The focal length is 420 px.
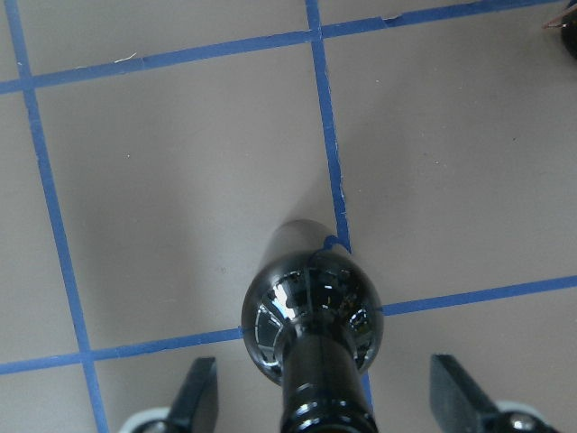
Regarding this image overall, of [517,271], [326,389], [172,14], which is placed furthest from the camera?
[517,271]

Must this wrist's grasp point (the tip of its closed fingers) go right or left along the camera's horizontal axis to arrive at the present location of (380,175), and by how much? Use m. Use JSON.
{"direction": "right", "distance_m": 0.062}

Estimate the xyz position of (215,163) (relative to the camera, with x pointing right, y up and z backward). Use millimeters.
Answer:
(-66, 42, -351)

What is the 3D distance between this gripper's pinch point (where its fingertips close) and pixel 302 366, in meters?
0.017

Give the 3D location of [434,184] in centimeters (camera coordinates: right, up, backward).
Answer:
(11.9, 2.5, -35.3)

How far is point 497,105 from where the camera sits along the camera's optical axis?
13.61 inches

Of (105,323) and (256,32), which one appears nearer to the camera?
(256,32)

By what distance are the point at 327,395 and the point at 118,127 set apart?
30.0 centimetres

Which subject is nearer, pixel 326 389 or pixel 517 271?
pixel 326 389

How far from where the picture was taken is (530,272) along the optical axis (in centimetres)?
36.2

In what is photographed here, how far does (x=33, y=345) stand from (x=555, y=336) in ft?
1.525

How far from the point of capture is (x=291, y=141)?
349 mm

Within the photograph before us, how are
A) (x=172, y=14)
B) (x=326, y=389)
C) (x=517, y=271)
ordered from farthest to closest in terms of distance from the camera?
(x=517, y=271) > (x=172, y=14) > (x=326, y=389)

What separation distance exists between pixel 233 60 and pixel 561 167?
0.950 feet

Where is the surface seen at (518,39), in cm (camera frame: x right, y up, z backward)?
(18.4, 14.3, -33.9)

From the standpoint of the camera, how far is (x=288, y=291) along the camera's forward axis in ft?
0.646

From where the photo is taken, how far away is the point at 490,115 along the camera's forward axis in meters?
0.347

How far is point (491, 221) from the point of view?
1.171ft

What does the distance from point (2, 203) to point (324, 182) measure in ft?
0.904

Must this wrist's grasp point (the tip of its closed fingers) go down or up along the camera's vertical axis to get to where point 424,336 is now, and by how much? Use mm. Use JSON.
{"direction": "down", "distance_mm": 49}

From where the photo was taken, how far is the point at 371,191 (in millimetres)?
354

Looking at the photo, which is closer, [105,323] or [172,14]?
[172,14]

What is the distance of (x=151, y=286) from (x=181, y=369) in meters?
0.080

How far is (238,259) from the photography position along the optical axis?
0.360 metres

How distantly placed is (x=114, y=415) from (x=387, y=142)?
1.124ft

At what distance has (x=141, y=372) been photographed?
37.2 centimetres

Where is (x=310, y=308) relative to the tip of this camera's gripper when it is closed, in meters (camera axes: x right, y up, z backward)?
(-0.003, 0.017, -0.028)
